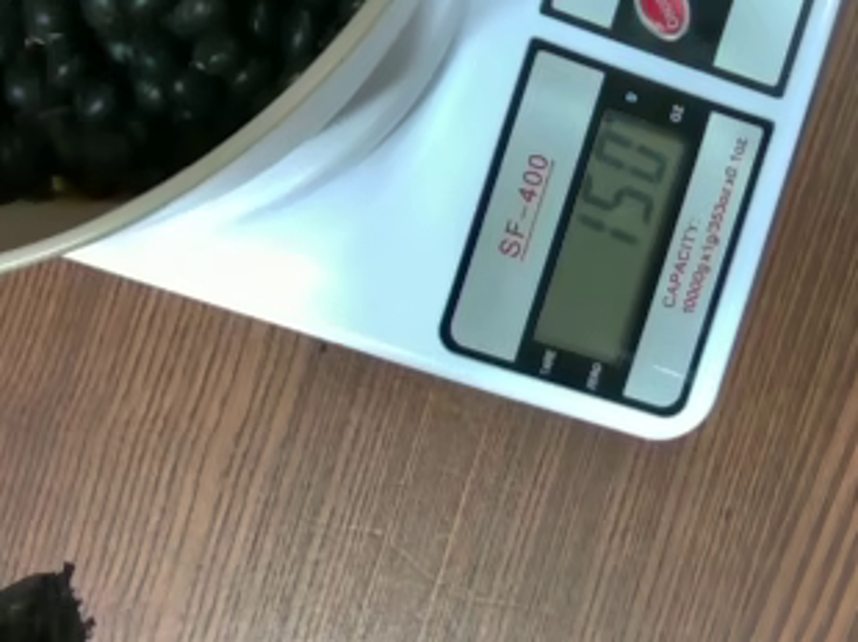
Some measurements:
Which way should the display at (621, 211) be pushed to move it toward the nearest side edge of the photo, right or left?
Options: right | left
right

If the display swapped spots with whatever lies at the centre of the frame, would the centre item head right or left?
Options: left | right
right

